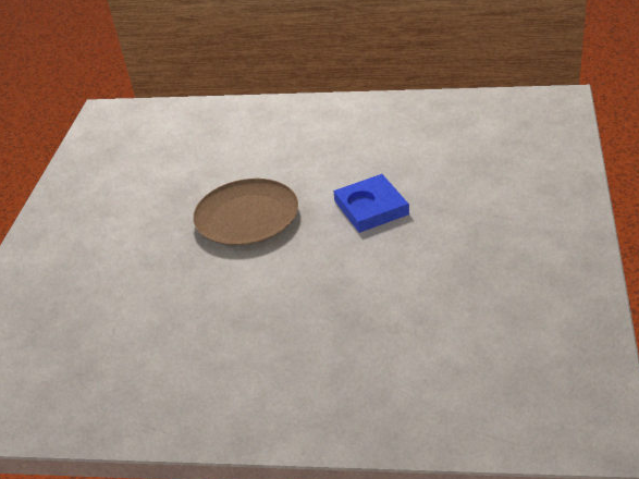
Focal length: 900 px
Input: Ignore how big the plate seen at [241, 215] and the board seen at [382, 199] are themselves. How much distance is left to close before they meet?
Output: Approx. 0.05 meters.
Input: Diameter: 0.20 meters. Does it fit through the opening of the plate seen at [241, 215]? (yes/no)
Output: No.
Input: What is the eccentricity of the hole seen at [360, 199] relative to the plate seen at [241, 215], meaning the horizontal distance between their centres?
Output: Approx. 0.15 meters.
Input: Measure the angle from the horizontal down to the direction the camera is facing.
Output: Approx. 39 deg.
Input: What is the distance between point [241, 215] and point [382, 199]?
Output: Approx. 0.19 meters.
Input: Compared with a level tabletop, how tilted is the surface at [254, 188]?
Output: Approx. 25 deg.
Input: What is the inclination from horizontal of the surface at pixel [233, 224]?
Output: Approx. 0 deg.
